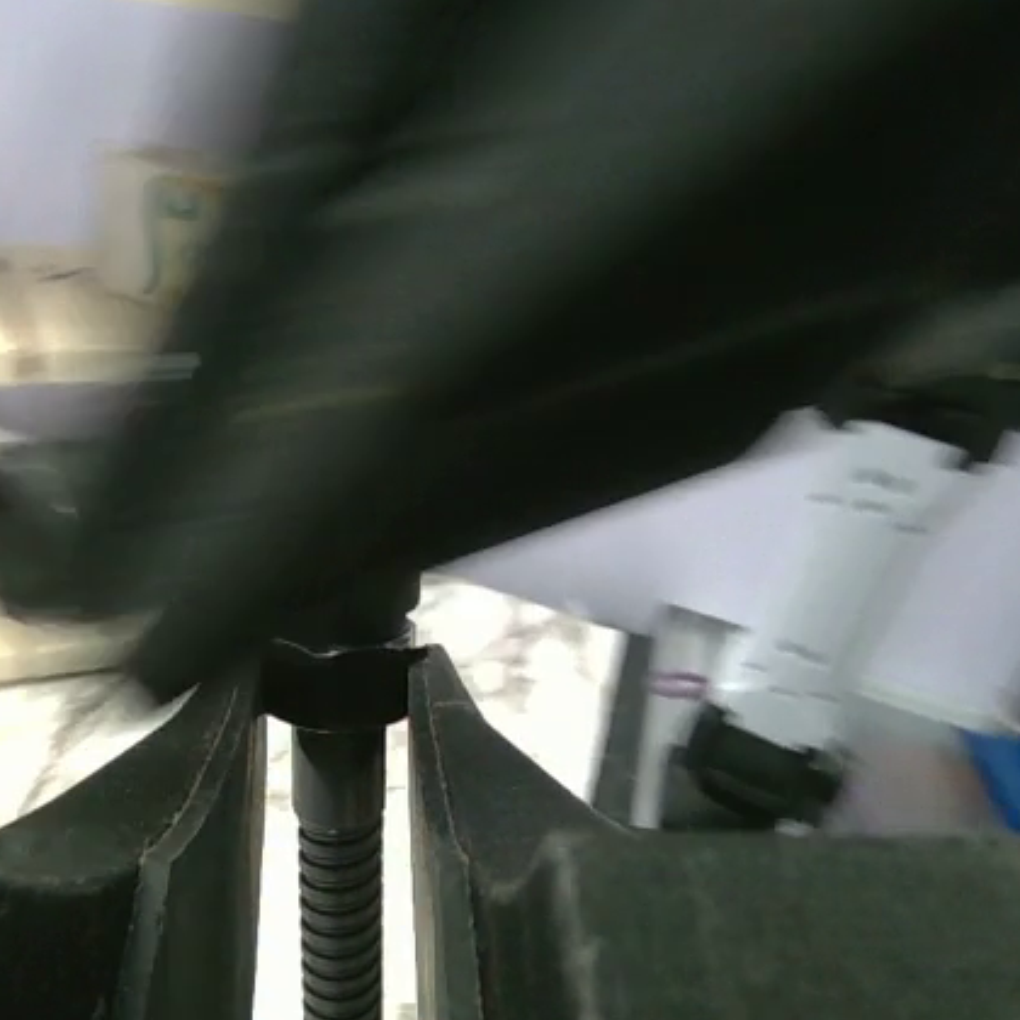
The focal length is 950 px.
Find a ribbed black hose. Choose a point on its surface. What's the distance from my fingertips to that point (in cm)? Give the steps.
Where the fingertips would meet: pixel (342, 668), depth ≈ 14.9 cm
Ribbed black hose: pixel (341, 863), depth ≈ 14.8 cm
Ahead = object depth - fingertip depth = 14.8 - 14.9 = -0.1 cm
Right of the fingertips ≈ 0.0 cm
Down from the fingertips ≈ 3.0 cm
Total distance = √(ahead² + right² + down²) = √((-0.1)² + 0.0² + 3.0²) = 3.0 cm
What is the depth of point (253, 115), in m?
0.070
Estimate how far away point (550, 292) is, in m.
0.067
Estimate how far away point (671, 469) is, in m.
0.098
